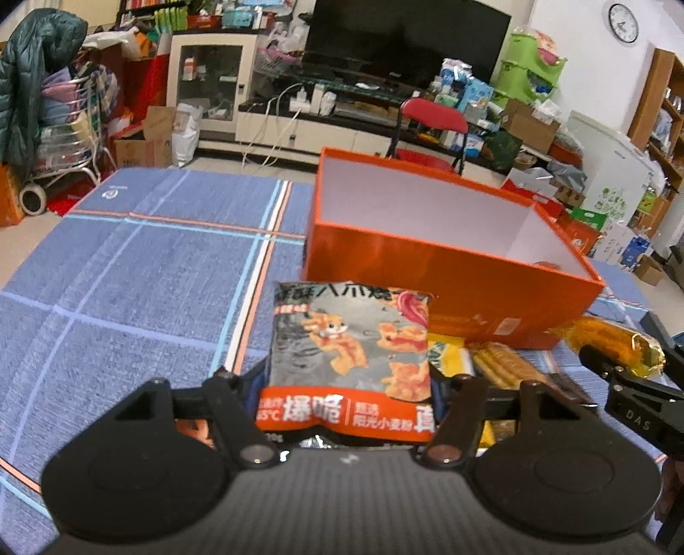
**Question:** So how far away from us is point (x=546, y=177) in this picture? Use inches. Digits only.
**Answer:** 54.8

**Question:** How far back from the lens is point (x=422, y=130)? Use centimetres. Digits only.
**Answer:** 145.0

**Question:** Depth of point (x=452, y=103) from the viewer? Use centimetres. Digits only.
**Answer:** 132.1

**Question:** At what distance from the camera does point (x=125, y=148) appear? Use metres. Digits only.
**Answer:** 1.001

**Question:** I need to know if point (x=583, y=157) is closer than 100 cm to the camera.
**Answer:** No.

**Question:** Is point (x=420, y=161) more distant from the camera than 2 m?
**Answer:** No.

